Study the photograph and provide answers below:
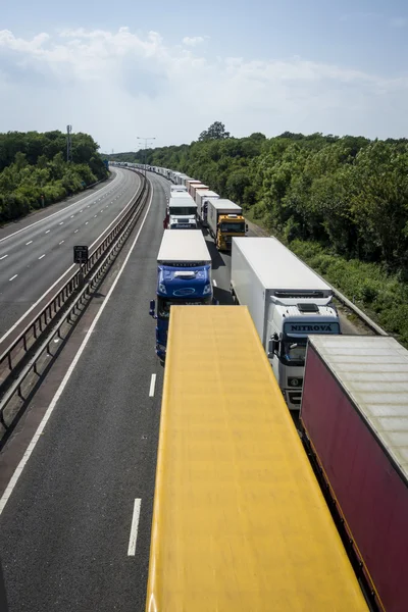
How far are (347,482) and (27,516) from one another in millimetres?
7247

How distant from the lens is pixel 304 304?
14.8m

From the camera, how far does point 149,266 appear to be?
35594 millimetres

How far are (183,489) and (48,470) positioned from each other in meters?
6.25

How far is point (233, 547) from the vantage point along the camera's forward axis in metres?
6.64

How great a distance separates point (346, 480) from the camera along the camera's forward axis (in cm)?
905

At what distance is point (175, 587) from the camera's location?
6.02 m

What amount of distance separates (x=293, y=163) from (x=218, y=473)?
4672cm

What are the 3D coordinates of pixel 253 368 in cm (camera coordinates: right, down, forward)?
(126, 160, 1207)

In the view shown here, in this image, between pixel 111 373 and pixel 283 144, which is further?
pixel 283 144

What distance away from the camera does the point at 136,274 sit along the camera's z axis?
3309cm

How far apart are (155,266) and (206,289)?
17817 mm

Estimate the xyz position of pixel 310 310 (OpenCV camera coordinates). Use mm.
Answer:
(3312, 143, 14711)

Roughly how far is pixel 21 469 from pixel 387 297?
65.5 feet

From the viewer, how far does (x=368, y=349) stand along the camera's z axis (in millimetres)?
11125

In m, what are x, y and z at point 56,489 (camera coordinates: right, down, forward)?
(-3.70, 4.60, 11.88)

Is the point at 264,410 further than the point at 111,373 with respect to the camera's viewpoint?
No

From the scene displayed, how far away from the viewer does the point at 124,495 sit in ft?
38.5

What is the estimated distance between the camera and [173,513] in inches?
286

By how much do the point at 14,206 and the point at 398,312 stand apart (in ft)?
168

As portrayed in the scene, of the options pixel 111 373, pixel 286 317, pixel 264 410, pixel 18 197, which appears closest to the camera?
pixel 264 410

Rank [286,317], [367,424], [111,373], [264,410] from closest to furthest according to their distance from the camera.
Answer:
[367,424] < [264,410] < [286,317] < [111,373]

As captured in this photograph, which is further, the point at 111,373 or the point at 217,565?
the point at 111,373
